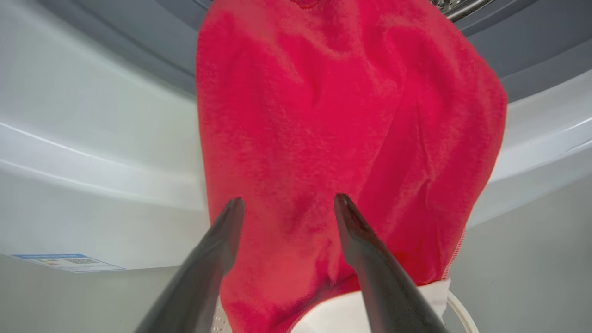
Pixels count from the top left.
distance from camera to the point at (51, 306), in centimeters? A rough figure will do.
28 centimeters
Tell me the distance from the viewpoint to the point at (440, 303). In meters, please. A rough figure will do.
0.17 meters
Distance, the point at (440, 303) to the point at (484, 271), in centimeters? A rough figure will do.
36 centimeters
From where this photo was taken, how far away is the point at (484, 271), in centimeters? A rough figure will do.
41 centimeters
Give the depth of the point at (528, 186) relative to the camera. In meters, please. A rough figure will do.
0.22 meters
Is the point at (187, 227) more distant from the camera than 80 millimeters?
yes
